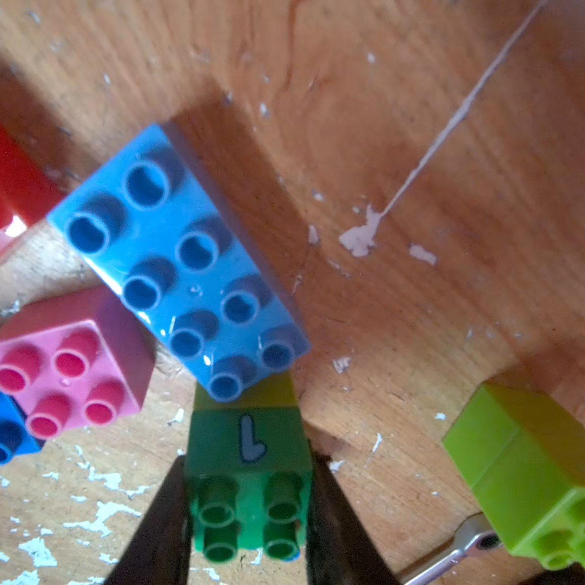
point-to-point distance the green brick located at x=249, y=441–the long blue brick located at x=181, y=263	4.7 centimetres.
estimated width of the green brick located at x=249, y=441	3.0 centimetres.
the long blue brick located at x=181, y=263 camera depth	7.1 centimetres.
